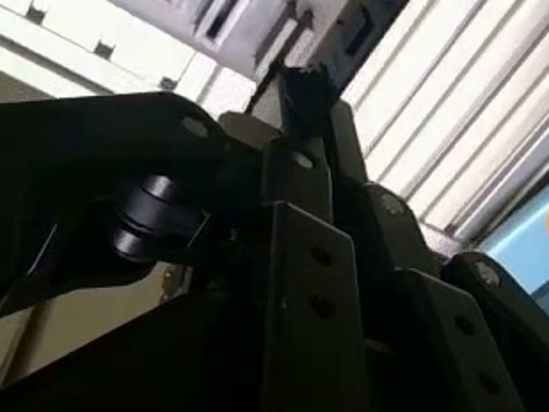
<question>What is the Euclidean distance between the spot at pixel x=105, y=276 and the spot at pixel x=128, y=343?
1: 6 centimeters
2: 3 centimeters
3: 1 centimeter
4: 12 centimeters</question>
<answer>2</answer>
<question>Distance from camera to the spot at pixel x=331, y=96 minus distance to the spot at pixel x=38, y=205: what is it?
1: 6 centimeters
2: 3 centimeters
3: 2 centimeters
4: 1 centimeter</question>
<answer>1</answer>
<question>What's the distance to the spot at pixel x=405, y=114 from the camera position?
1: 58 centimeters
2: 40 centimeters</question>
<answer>2</answer>
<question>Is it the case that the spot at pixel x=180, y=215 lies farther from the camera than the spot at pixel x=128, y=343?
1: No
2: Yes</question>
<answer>2</answer>
